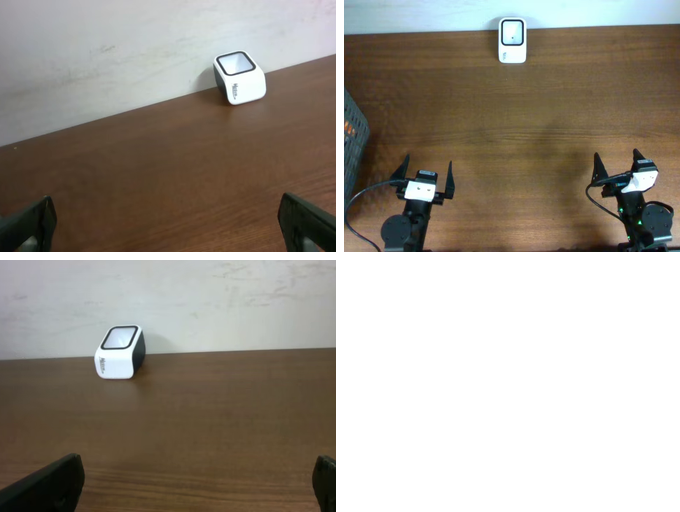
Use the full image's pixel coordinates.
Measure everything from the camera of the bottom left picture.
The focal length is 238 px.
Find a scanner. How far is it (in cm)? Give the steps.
Location: (120, 351)
Edge pixels: (96, 352), (145, 352)
Span in pixels = 145 − 96 = 49 px
Actual span ≈ 11.5 cm
Depth = focal length × actual span / span in pixels = 238 × 11.5 / 49 = 55.9 cm
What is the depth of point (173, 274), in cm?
54.8
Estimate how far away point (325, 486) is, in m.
0.086
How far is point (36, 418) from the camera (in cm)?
43.6
